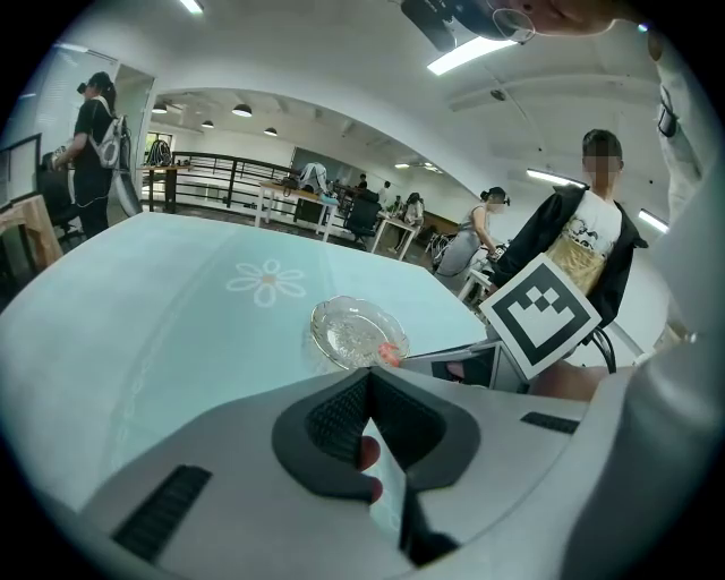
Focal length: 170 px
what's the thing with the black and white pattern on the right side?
a square fiducial marker
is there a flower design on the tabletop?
yes, there is
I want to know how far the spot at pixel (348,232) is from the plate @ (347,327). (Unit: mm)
3104 mm
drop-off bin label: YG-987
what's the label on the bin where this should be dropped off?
the drop-off bin is labeled YG-987.
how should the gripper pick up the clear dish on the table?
gently, by the rim
